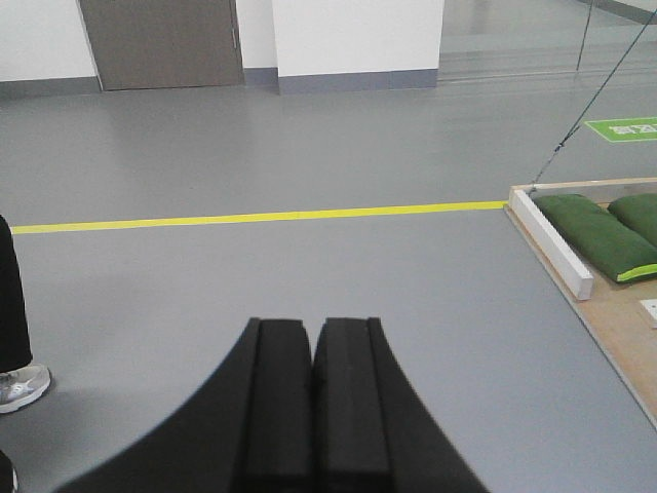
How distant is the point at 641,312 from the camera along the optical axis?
1.335 metres

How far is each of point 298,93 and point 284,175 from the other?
1060 millimetres

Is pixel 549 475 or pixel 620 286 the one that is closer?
pixel 549 475

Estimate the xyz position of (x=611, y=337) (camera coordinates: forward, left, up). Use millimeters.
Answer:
(1270, -731, -281)

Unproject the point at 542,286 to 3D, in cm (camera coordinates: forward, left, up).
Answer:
(147.5, -65.2, -17.9)

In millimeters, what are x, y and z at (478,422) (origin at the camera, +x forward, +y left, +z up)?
(1104, -350, -428)

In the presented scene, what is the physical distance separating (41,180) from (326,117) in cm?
139.3

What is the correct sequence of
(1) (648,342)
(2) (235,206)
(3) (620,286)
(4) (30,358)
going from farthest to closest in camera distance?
1. (2) (235,206)
2. (3) (620,286)
3. (1) (648,342)
4. (4) (30,358)

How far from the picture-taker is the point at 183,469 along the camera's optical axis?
8.6 cm

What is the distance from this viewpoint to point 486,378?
1.202m

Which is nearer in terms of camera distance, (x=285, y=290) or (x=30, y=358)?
(x=30, y=358)

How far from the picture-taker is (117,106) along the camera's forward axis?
3.036 m

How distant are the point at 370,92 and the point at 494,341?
6.600 ft

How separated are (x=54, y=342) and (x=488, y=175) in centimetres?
164.1

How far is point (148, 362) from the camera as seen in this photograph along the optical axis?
4.281 feet

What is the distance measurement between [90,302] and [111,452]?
1.854 ft

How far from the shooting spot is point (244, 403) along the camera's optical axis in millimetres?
102

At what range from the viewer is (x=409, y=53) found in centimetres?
295.1

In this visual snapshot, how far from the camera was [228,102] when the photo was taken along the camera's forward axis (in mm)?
2994

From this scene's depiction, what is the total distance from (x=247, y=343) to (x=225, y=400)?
0.040 meters

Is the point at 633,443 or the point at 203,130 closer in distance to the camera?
the point at 633,443

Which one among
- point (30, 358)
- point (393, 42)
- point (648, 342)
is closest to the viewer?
point (30, 358)

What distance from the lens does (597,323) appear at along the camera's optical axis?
4.312 feet
